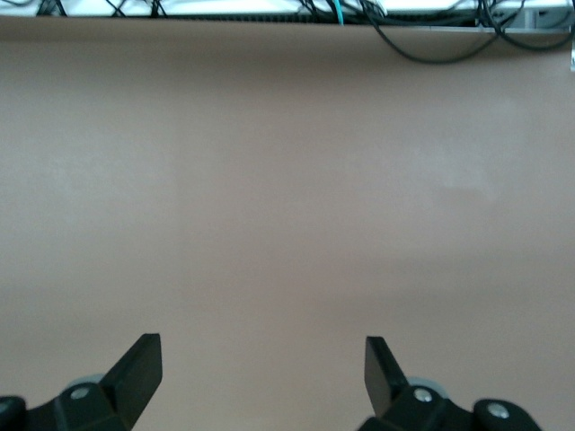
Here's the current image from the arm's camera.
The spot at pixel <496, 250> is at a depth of 63.5 centimetres.
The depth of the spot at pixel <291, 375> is 61.3 centimetres.
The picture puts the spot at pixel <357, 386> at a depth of 62.2 centimetres.
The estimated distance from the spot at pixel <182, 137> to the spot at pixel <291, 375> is 45.4 centimetres.
